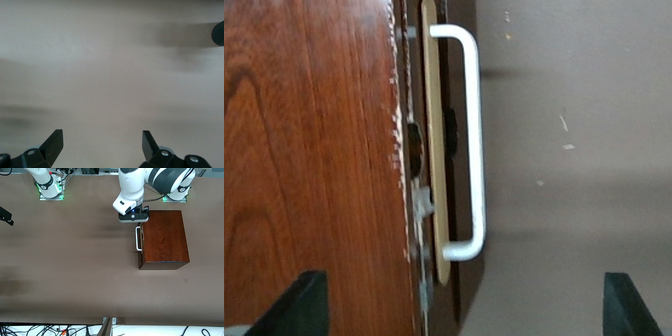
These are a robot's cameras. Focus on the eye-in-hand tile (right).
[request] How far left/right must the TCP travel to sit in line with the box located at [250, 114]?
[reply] Left by 14.3 cm.
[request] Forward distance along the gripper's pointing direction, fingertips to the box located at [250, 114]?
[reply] 13.0 cm.
